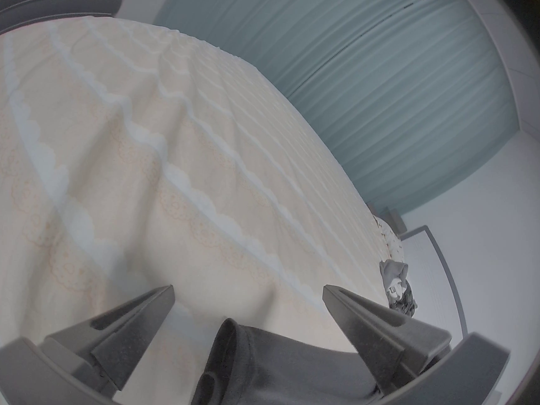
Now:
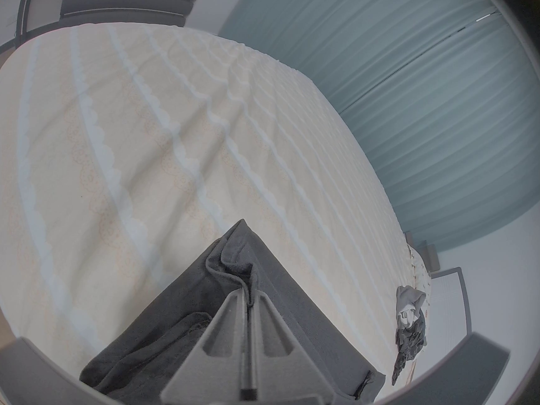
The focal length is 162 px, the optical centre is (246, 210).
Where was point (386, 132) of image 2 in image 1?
[336, 111]
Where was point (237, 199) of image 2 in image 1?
[209, 278]
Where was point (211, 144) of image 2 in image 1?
[139, 189]
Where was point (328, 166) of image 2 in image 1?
[299, 163]
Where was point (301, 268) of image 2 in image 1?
[310, 318]
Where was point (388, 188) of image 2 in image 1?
[345, 165]
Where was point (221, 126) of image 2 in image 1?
[153, 146]
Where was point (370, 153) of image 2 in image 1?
[323, 134]
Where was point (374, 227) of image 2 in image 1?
[351, 214]
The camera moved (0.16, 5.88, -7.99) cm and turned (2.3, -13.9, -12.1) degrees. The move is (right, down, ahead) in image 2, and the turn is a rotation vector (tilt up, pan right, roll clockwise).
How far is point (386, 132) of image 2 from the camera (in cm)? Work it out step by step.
Match in image 1: (336, 111)
Lens distortion: too large to triangulate
Estimated depth ≈ 100.6 cm
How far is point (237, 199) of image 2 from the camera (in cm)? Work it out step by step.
Match in image 1: (209, 278)
Lens distortion: small
With the camera's turn undone = (209, 278) rotated by (-2.3, 13.9, 12.1) degrees = (235, 278)
Shift in y = 278 − 199 = 79 px
Pixels from centre = 278 − 210 = 68 px
Depth = (focal length × move down − pixels from centre × move ahead) ÷ shift = (162 × 5.88 − 68 × (-7.99)) ÷ 79 = (952.56 − (-543.32)) ÷ 79 = 1495.88 ÷ 79 = 18.9 cm
